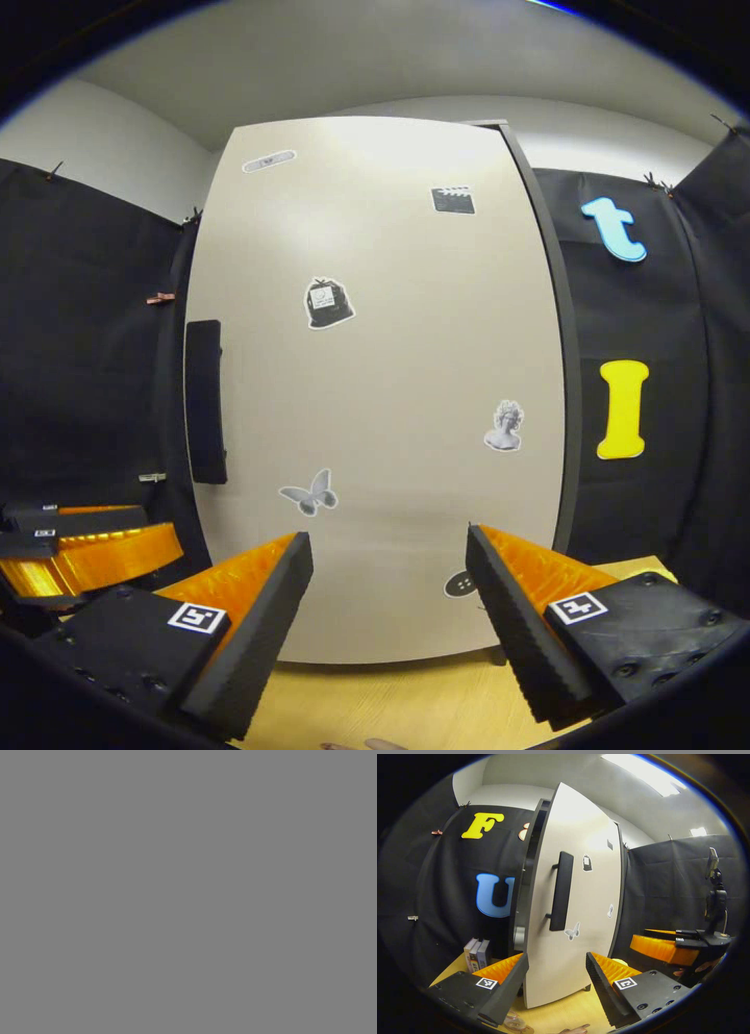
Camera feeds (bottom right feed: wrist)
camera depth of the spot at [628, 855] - 52.5 inches.
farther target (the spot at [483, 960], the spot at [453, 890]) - The spot at [453, 890].
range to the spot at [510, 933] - 12.4 inches.
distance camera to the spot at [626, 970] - 3.4 inches.
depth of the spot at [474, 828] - 24.6 inches.
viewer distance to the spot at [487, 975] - 2.8 inches.
